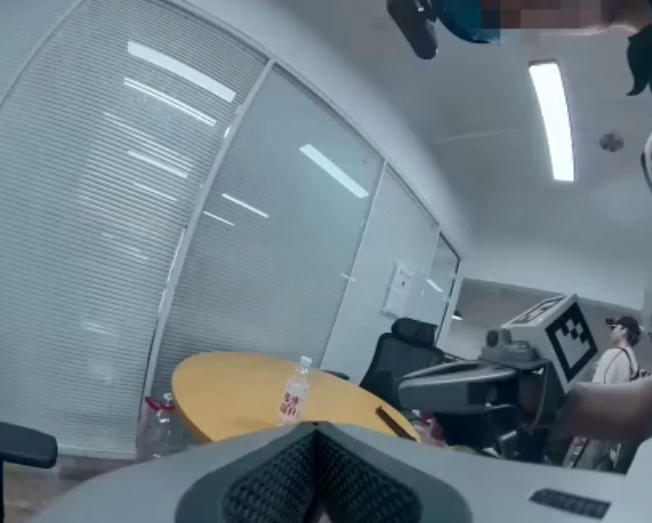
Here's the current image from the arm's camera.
The surface at 513,376 has a depth from the camera of 15.7 cm.
The camera sees the surface at 368,131 at a depth of 179.5 cm.
The direct distance between the surface at 206,333 and the surface at 149,109 works out to 116.5 cm.
When the surface at 360,183 and the surface at 432,215 are compared by distance to the camera, the closer is the surface at 360,183.
The surface at 254,400 appears at a camera distance of 72.5 cm.
